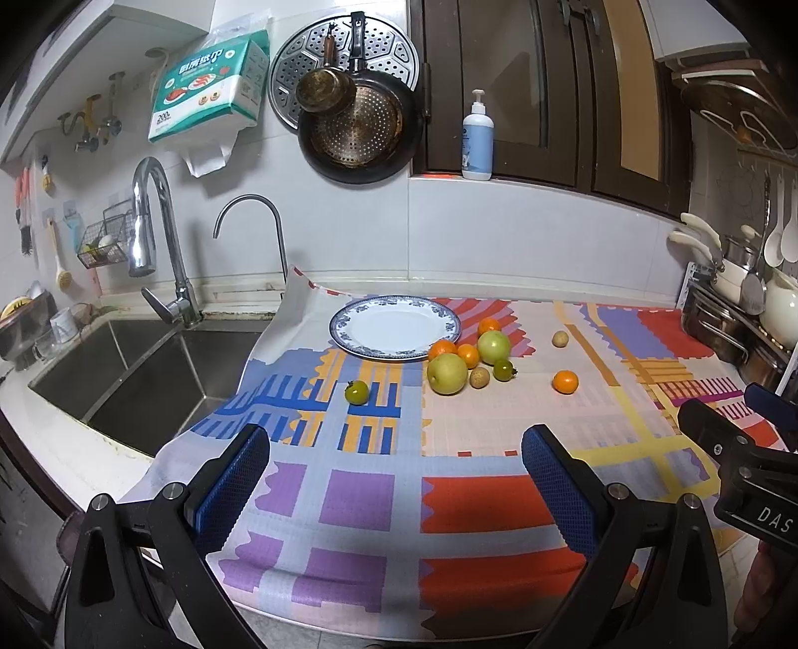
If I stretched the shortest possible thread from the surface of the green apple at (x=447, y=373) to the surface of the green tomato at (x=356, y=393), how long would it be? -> 7 centimetres
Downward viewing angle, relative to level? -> 27 degrees
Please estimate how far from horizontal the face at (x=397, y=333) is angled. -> 1 degree
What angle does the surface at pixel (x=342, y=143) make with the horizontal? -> 85 degrees
